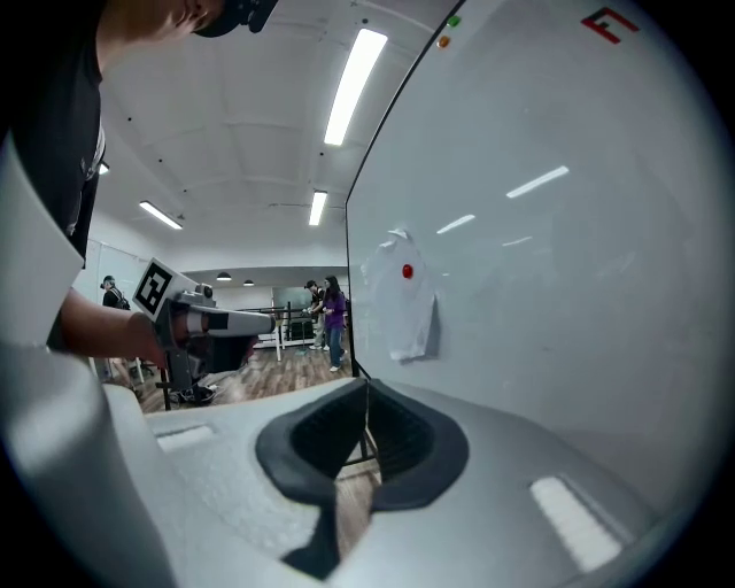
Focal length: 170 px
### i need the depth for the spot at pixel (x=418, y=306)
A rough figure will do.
Around 34 centimetres.

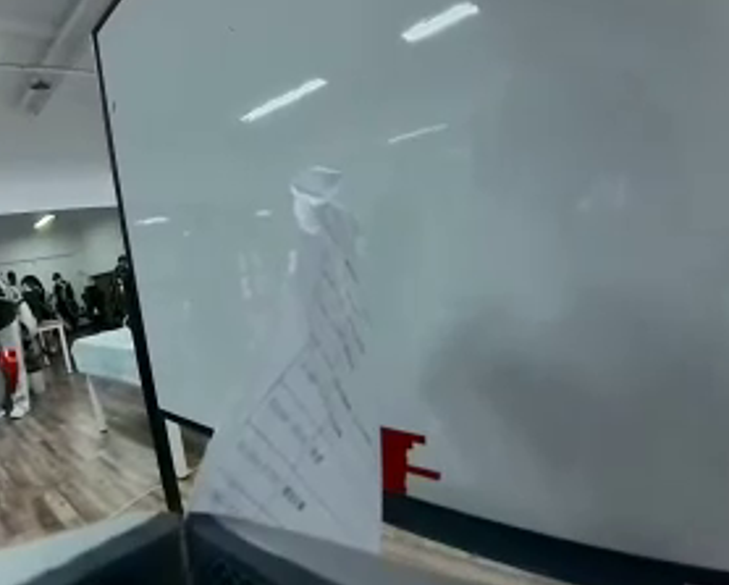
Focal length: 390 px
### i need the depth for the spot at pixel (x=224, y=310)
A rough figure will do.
Around 59 centimetres.

